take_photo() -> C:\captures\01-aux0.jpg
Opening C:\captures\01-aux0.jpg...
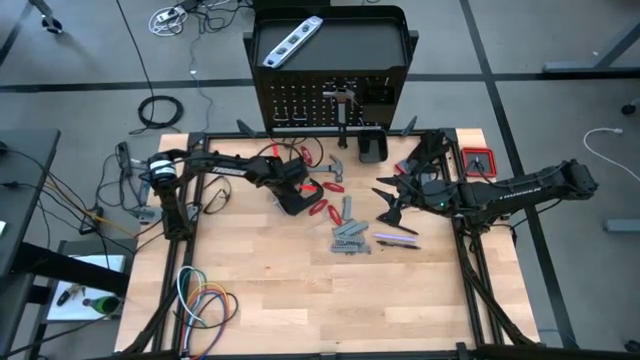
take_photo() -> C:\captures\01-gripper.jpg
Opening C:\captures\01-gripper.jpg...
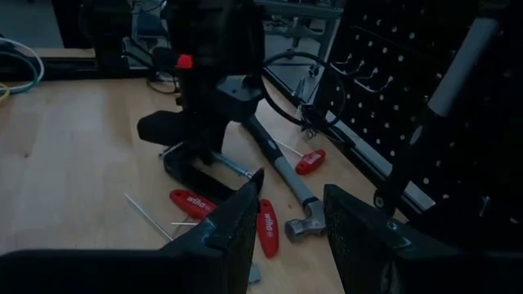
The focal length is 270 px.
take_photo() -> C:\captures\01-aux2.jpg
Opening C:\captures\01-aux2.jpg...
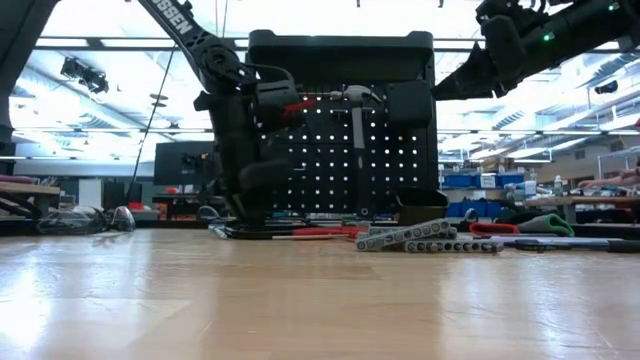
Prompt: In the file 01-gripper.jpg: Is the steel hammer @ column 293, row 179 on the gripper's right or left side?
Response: Right.

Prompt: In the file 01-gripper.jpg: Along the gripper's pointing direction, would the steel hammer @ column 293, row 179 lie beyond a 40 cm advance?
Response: Nope.

